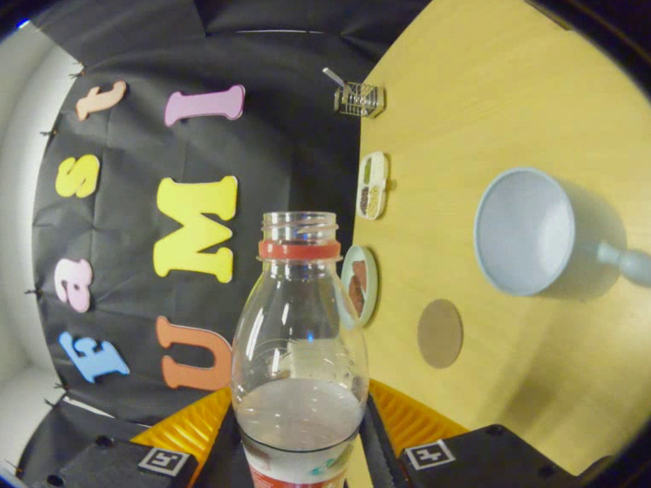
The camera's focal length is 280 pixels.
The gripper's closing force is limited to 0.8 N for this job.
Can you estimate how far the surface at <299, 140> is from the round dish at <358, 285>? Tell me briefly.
The distance is about 20.9 in.
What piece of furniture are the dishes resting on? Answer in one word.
Table
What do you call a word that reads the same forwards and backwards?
A palindrome
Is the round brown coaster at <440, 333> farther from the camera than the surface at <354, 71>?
nope
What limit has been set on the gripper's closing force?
The closing force is limited to 0.8 N.
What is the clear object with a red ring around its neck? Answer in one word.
Bottle
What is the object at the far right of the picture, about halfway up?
It is a light blue pan or pot with a handle.
